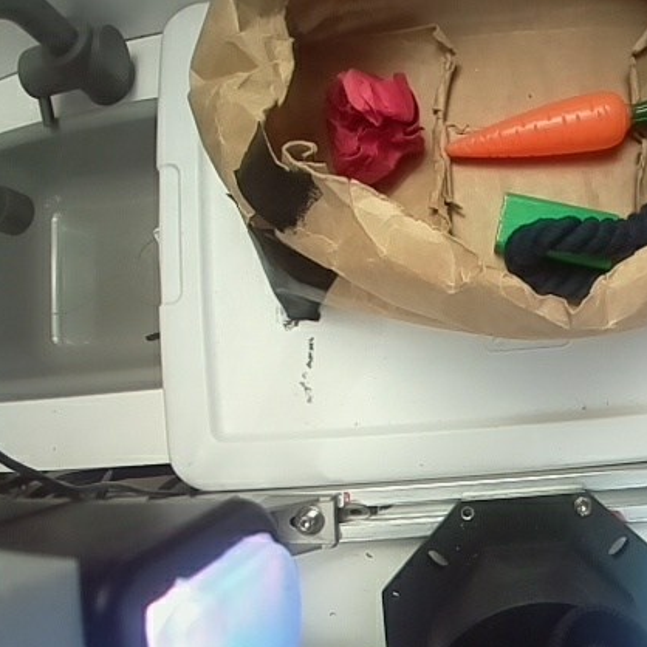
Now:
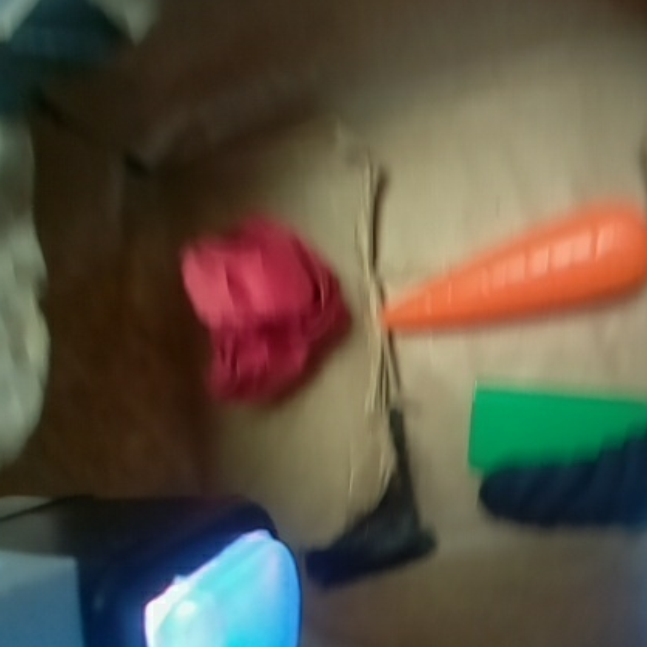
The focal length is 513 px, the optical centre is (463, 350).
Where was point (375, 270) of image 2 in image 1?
[445, 122]
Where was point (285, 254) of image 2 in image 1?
[402, 83]
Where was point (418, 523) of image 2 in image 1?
hidden
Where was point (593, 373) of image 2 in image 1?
[582, 207]
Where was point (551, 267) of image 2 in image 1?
[563, 125]
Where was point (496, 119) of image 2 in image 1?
[535, 43]
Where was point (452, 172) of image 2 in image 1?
[503, 71]
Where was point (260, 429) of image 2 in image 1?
hidden
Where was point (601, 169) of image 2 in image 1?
[599, 82]
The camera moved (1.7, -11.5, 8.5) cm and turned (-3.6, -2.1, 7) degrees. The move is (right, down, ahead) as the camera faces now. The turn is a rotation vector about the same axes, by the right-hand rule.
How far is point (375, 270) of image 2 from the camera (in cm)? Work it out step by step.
In image 1: (445, 122)
Lens distortion: small
With the camera's turn undone = (445, 122) rotated by (3.6, 2.1, -7) degrees = (433, 86)
Disparity in y = 86 - 270 = -184 px
Pixels from centre = 86 - 350 = -264 px
Depth = (focal length × move down - pixels from centre × move ahead) / disparity = (513 × (-11.5) - (-264) × 8.5) / (-184) = (-5899.5 - (-2244)) / (-184) = -3655.5 / (-184) = 19.9 cm
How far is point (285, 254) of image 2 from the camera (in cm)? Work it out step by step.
In image 1: (402, 83)
Lens distortion: small
With the camera's turn undone = (402, 83) rotated by (3.6, 2.1, -7) degrees = (384, 51)
Disparity in y = 51 - 254 = -203 px
Pixels from centre = 51 - 350 = -299 px
Depth = (focal length × move down - pixels from centre × move ahead) / disparity = (513 × (-11.5) - (-299) × 8.5) / (-203) = (-5899.5 - (-2541.5)) / (-203) = -3358 / (-203) = 16.5 cm
